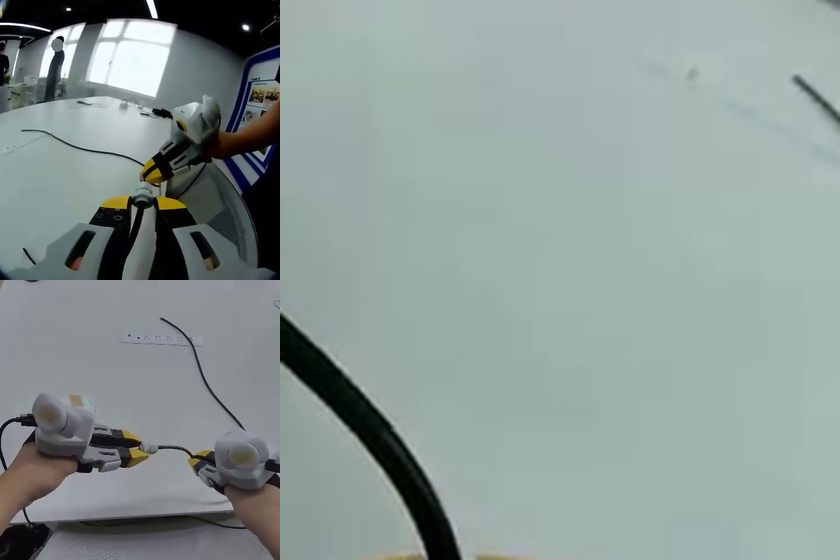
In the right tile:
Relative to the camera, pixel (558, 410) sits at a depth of 27.5 centimetres.
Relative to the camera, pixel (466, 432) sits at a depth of 25.7 centimetres.
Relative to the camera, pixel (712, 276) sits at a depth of 36.2 centimetres.
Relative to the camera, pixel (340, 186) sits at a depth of 34.7 centimetres.
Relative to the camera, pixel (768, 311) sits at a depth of 35.1 centimetres.
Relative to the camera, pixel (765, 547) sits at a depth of 24.8 centimetres.
